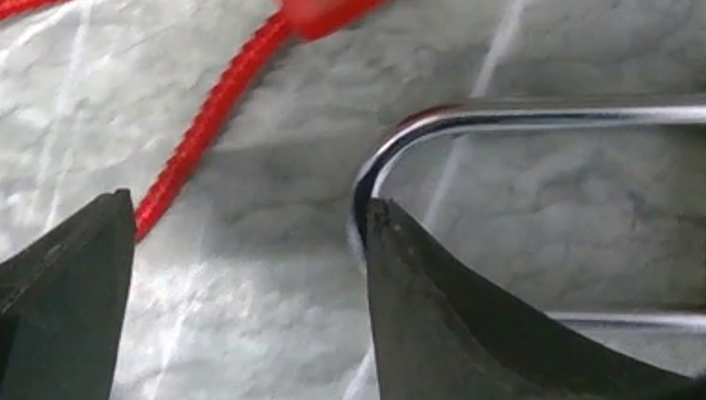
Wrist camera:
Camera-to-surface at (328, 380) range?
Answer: approximately 179 millimeters
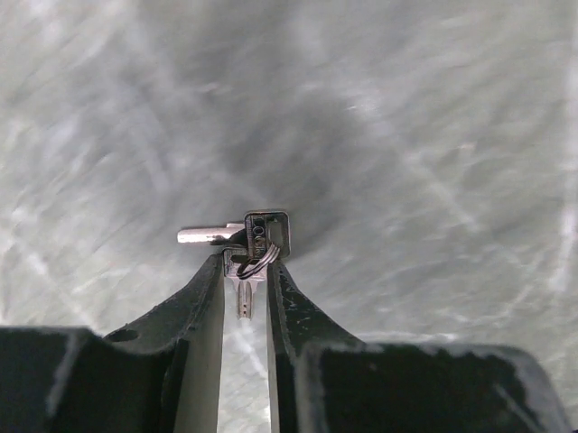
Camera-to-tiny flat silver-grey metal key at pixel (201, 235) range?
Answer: approximately 143 millimeters
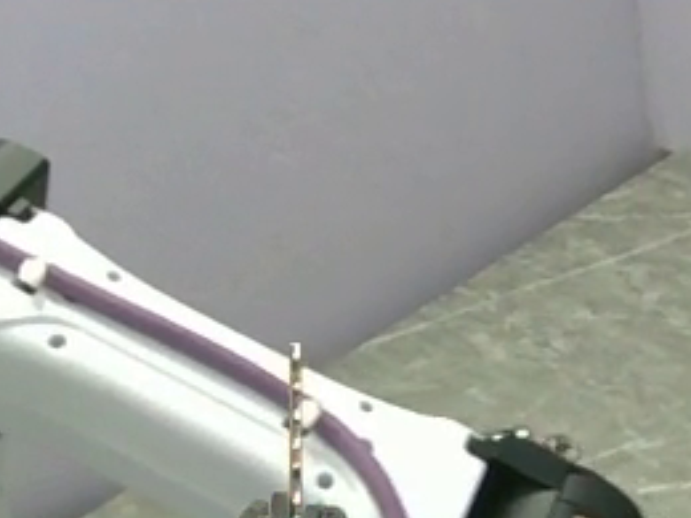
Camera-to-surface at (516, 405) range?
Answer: approximately 861 millimeters
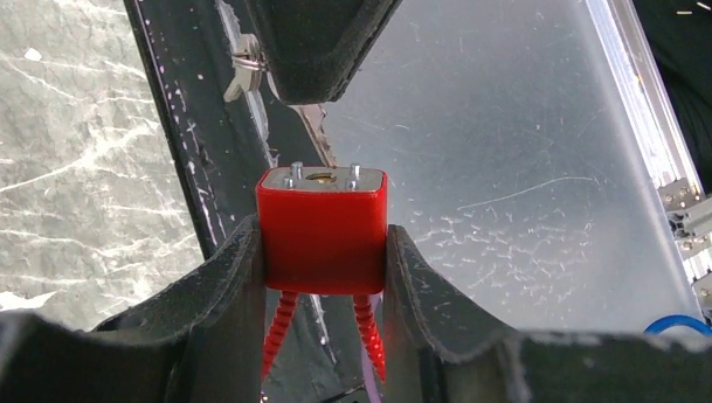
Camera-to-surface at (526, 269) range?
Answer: approximately 506 millimeters
